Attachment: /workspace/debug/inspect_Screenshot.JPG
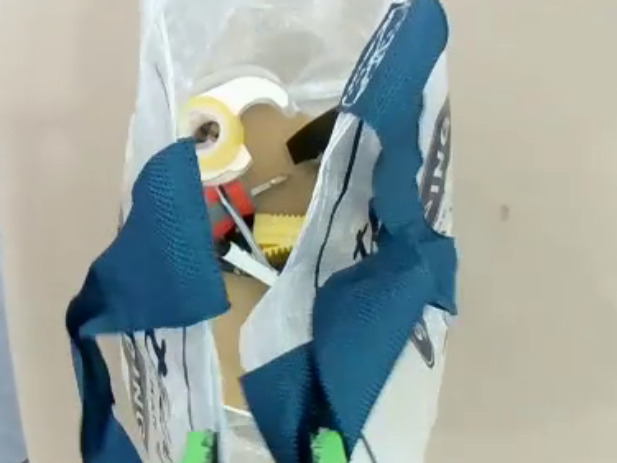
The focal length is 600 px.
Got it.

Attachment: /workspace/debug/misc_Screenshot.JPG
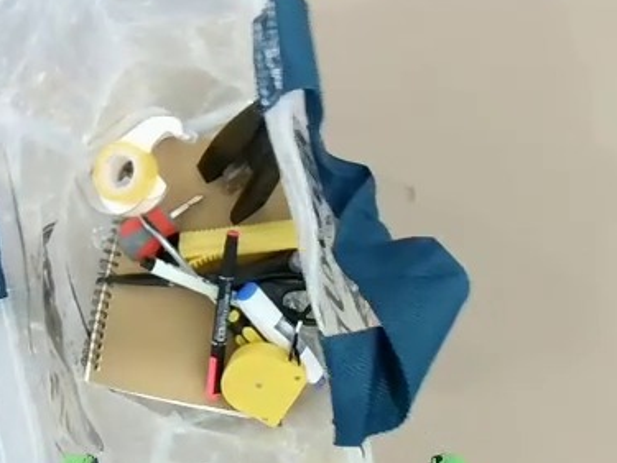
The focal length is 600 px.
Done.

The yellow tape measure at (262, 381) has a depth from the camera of 42.3 cm.
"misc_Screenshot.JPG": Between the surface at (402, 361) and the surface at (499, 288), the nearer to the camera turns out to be the surface at (402, 361).
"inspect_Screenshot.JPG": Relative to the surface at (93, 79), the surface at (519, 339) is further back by 5.9 cm.
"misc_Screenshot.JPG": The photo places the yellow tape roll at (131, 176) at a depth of 45.2 cm.
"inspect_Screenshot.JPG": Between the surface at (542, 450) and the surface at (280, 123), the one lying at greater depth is the surface at (542, 450).
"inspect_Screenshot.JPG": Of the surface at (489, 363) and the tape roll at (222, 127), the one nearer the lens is the tape roll at (222, 127).
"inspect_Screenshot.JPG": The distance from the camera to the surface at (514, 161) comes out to 43.7 cm.
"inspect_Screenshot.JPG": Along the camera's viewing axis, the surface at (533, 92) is 43.7 cm out.
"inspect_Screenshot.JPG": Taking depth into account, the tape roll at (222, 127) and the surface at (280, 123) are 4.0 cm apart.
